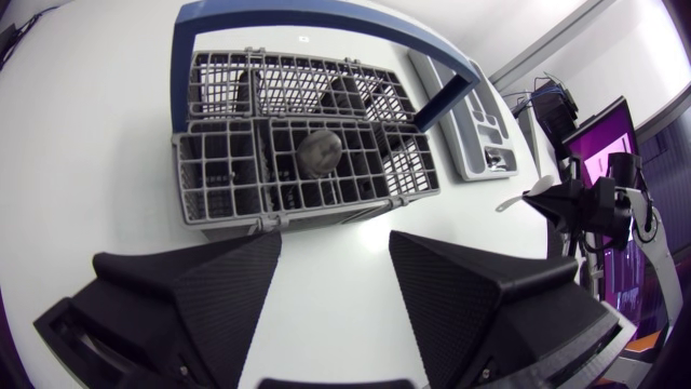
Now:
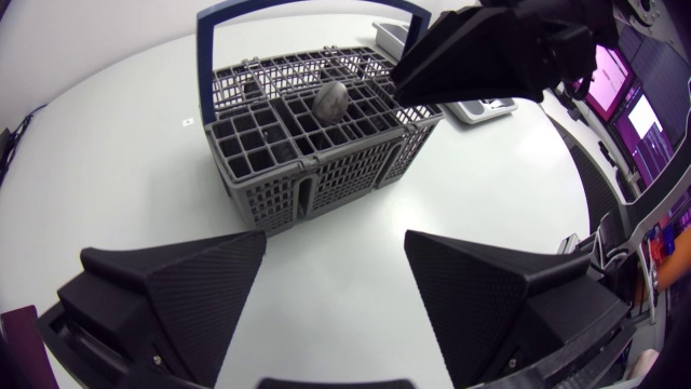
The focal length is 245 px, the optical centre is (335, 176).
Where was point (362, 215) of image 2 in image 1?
[318, 247]
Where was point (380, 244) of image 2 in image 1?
[325, 281]
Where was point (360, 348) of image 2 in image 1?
[274, 366]
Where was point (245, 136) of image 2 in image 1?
[212, 165]
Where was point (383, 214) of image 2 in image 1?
[339, 251]
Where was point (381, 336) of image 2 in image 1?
[297, 362]
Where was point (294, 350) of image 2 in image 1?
hidden
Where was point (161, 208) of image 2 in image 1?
[125, 173]
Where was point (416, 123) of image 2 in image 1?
[404, 197]
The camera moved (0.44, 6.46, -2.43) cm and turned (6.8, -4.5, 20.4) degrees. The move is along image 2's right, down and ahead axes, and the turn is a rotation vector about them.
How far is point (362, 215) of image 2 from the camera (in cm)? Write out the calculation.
Same point in image 1: (318, 247)
Lens distortion: small
Without the rotation = (318, 247) rotated by (-6.8, 4.5, -20.4) degrees = (369, 277)
Parallax in y = 277 - 215 = 62 px
Pixels from centre = 277 - 176 = 101 px
Depth = (focal length * move down - pixels from centre * move ahead) / parallax = (245 * 6.46 - 101 * (-2.43)) / 62 = (1582.7 - (-245.43)) / 62 = 1828.13 / 62 = 29.5 cm
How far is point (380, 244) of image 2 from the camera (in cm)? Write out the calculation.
Same point in image 1: (325, 281)
Lens distortion: too large to triangulate
Estimated depth ~ 27.0 cm
